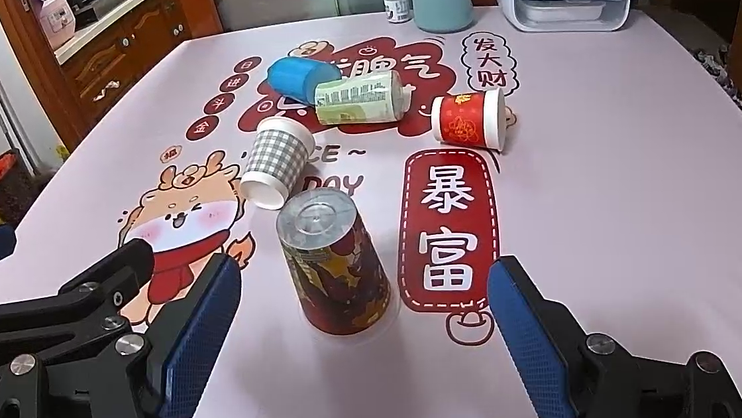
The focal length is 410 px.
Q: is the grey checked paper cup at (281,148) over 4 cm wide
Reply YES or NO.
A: YES
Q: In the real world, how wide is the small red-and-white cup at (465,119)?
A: 6.0 cm
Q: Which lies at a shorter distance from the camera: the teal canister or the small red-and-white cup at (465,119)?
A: the small red-and-white cup
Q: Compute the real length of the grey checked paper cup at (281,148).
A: 10.3 cm
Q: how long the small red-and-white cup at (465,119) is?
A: 8.4 cm
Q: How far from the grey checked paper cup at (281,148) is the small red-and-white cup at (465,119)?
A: 20.4 cm
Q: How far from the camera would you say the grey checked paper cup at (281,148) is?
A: 43.5 cm
